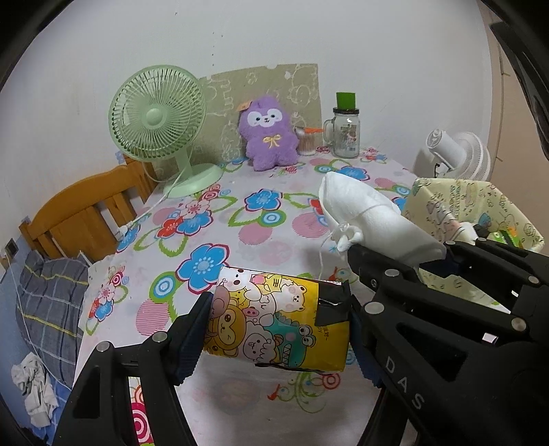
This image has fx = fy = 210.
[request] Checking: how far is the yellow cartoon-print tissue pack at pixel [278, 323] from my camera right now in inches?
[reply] 3.7 inches.
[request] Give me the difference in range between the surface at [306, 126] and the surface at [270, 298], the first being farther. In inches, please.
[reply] 19.5 inches.
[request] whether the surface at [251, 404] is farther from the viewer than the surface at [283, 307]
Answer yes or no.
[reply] Yes.
